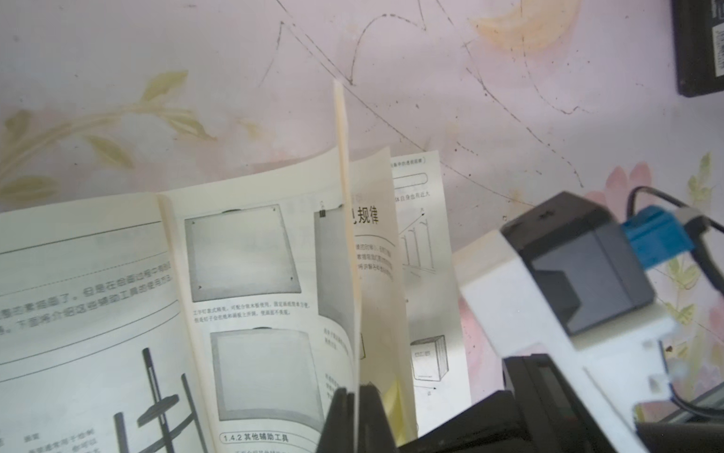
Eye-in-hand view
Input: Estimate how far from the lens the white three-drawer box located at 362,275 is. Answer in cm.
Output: white three-drawer box not visible
Input: Is the spot at 419,83 at less than 40 cm from the camera?
Output: yep
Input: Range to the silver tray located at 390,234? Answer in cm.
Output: no silver tray visible
